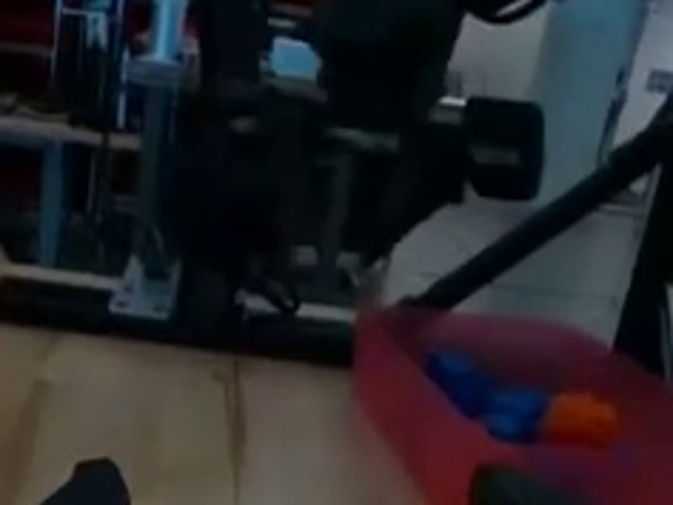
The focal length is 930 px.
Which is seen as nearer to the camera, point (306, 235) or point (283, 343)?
point (306, 235)

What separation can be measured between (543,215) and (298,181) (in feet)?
1.03

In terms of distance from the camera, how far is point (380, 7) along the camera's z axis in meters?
0.49

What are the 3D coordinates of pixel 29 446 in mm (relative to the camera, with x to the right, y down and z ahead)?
(-181, 114, 521)

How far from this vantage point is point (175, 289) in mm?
821

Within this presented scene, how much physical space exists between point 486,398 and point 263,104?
0.27 m

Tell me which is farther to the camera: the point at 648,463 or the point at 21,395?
the point at 21,395

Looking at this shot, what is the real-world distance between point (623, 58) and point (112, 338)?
427.4cm

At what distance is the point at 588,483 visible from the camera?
0.51 metres

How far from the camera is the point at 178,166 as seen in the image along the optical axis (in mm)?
719

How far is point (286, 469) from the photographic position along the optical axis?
553 mm

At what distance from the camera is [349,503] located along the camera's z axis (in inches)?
20.54

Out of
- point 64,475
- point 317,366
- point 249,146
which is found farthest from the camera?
point 317,366

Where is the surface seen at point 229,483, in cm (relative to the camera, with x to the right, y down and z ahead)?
(-6.2, 13.3, 51.9)

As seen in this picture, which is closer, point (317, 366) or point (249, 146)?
point (249, 146)

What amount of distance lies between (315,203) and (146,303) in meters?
0.30

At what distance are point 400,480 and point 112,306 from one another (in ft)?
1.00

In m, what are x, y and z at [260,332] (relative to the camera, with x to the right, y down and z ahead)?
(-0.063, 0.066, 0.756)

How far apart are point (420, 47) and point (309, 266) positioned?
0.13 m

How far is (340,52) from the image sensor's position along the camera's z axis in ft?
1.67

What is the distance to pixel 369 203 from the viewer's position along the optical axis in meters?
0.52

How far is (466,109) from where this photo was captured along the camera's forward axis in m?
0.50

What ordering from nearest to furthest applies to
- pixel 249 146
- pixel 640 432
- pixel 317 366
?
pixel 249 146 < pixel 640 432 < pixel 317 366
